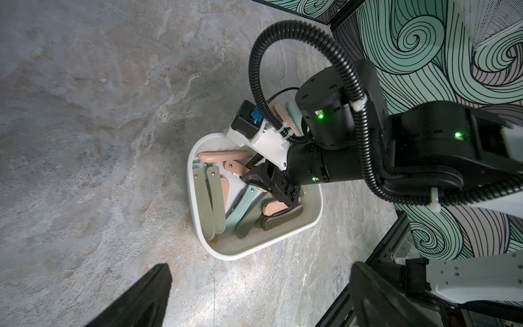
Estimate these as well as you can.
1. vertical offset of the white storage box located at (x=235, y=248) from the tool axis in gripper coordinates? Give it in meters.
Down: 0.139 m.
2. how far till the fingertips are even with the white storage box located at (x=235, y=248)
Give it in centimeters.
Approximately 13.3 cm.
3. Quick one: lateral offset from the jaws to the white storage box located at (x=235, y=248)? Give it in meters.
Left: 0.034 m.
